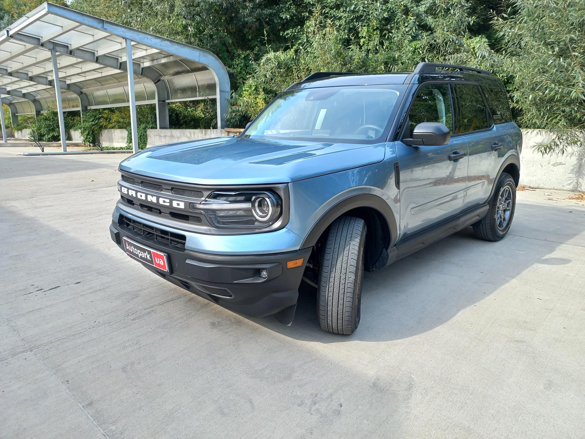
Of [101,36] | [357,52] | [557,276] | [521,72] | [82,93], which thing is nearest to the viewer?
[557,276]

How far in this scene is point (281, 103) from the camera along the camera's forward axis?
415 cm

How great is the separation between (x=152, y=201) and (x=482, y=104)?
356 centimetres

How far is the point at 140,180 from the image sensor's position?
2910 millimetres

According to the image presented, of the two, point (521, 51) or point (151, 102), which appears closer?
point (521, 51)

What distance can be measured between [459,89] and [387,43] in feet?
29.2

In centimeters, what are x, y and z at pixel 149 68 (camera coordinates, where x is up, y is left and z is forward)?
(582, 549, 1639)

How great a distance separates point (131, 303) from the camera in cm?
331

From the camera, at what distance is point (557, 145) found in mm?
8383

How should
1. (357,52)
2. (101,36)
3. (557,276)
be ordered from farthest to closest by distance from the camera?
(101,36) → (357,52) → (557,276)

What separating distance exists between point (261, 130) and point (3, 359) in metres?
2.60

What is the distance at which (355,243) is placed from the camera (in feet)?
8.84

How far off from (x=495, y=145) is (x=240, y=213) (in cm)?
325

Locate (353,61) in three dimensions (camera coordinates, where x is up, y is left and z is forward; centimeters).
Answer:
(410, -158, 1107)

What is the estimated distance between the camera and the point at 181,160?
9.27ft

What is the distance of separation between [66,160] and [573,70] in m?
13.8

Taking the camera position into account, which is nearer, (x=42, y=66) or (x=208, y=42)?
(x=208, y=42)

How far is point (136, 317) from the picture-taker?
10.1 ft

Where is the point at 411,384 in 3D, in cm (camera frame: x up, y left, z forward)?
(-91, -66, 236)

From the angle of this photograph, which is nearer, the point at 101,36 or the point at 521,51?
the point at 521,51

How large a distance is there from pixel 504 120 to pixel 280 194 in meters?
3.72

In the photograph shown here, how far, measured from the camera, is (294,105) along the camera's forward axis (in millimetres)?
3961

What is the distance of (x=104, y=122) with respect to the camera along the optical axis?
73.6ft
